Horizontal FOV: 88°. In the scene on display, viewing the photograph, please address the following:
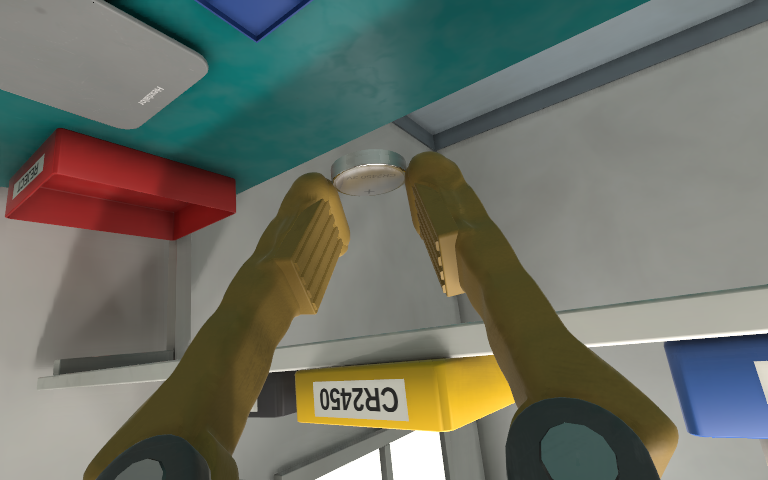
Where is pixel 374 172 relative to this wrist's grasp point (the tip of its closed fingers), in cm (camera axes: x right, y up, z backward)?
(0.0, 0.8, 1.4)

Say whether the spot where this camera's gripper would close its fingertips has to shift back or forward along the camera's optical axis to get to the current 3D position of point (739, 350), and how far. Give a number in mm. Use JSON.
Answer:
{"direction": "forward", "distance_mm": 28}

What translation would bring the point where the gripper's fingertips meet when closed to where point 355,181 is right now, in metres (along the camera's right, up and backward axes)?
(-0.006, 0.006, 0.009)

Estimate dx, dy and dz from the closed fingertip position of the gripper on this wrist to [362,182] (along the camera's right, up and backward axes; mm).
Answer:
(-4, 5, 8)

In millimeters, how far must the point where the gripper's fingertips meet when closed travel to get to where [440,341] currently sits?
119

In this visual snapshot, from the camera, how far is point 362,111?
0.511 meters

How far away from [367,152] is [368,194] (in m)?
0.022

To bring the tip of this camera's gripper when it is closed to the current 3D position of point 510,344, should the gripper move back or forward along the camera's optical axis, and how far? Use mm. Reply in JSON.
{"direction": "back", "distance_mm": 63}

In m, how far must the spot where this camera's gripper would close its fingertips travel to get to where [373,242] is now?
1.321

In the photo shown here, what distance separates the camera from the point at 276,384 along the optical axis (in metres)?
0.316

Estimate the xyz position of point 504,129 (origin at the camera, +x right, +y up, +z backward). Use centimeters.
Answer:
(58.2, 53.3, -192.4)

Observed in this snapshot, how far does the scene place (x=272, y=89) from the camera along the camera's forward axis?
44.8 centimetres

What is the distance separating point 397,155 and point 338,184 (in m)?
0.021

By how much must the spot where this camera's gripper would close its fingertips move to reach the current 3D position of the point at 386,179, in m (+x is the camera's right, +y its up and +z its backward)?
(0.003, 0.006, 0.008)

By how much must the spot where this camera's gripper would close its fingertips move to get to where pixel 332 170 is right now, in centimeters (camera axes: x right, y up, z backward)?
(-1.3, 0.9, 1.1)

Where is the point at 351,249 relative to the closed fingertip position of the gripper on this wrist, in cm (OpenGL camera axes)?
(-10.7, -4.5, -120.2)

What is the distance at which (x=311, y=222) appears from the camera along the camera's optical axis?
0.113 metres

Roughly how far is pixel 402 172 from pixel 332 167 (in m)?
0.022

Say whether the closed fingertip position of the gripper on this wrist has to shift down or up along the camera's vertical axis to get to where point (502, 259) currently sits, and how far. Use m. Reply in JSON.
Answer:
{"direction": "down", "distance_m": 0.017}

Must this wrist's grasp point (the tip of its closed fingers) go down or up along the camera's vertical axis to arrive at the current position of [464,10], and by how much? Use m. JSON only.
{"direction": "up", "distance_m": 0.200}
